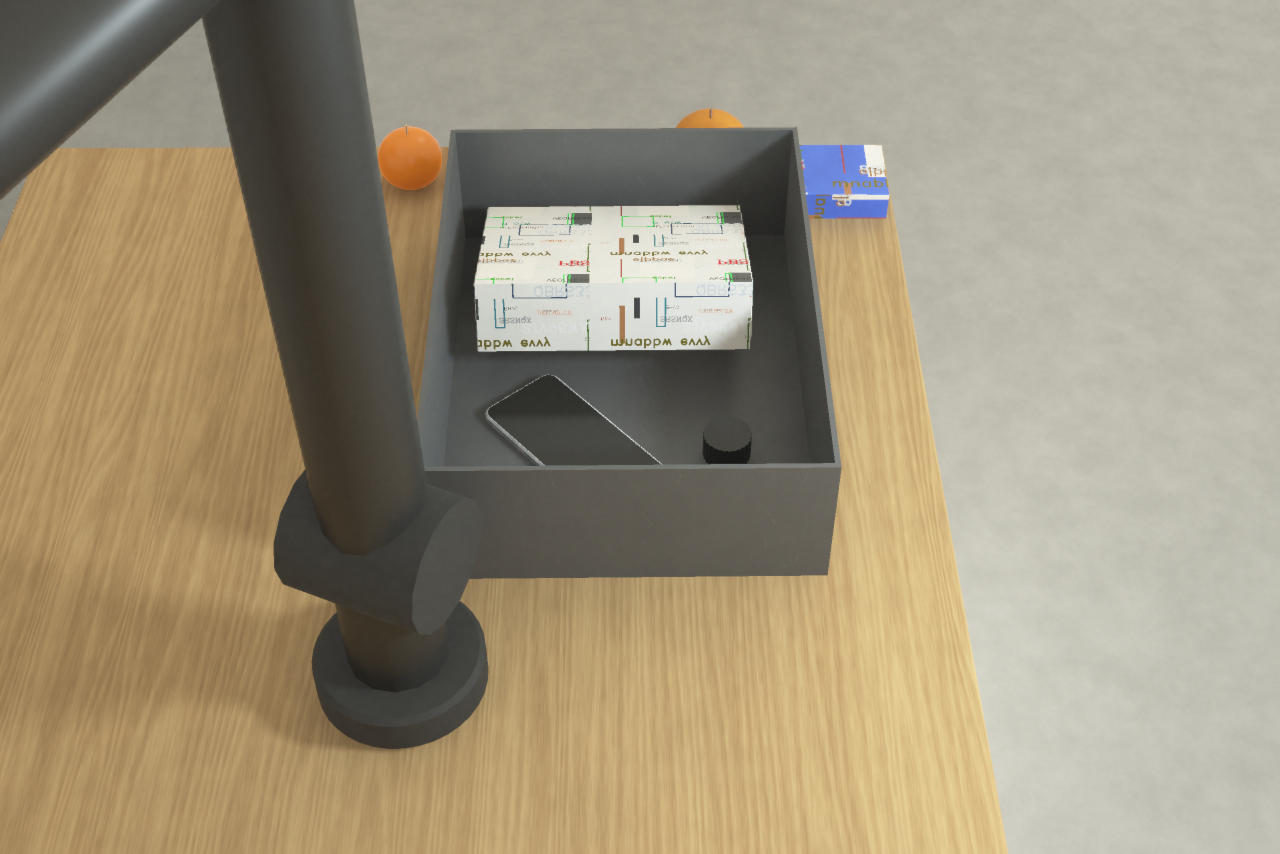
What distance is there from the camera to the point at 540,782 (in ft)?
3.637

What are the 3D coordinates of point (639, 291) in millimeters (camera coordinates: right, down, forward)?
(0, -108, 1305)

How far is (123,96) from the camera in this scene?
121.60 inches

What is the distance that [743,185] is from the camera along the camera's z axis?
1.463 metres

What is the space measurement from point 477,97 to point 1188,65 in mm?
1365

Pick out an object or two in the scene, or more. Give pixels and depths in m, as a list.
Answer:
- cap (727, 441): 1.293 m

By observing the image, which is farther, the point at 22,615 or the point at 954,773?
the point at 22,615

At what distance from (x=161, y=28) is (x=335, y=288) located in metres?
0.212

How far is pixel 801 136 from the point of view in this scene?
118.11 inches

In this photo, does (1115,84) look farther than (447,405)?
Yes

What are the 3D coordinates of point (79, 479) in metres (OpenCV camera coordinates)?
(-0.444, 0.042, 1.300)

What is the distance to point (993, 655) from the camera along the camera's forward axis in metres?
2.195

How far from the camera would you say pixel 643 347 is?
1.330m

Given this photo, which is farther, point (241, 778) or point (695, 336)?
point (695, 336)

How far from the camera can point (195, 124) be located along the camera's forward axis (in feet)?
9.931

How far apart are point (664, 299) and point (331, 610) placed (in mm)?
356

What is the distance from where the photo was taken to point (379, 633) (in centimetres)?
107.0

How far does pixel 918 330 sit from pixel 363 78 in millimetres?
1927
